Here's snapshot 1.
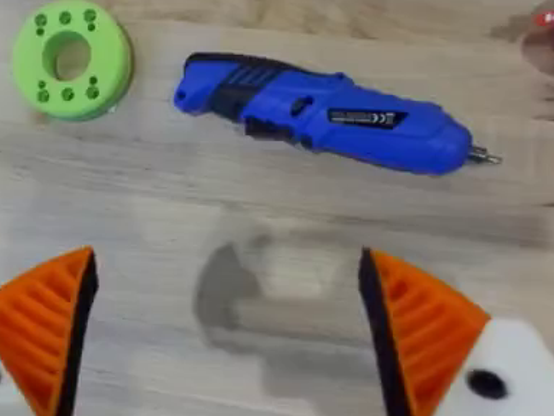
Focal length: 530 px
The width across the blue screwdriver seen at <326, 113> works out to 5.2 cm.
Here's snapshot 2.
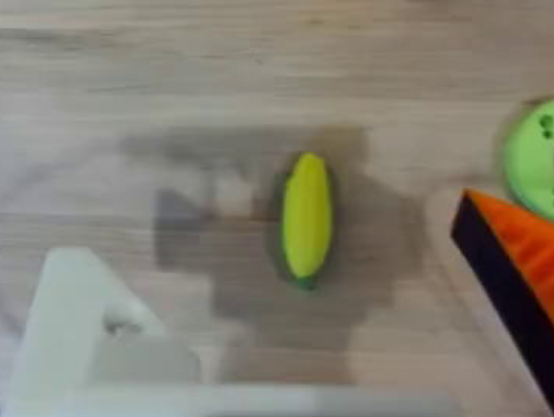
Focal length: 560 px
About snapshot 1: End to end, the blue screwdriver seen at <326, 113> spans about 22.1 cm.
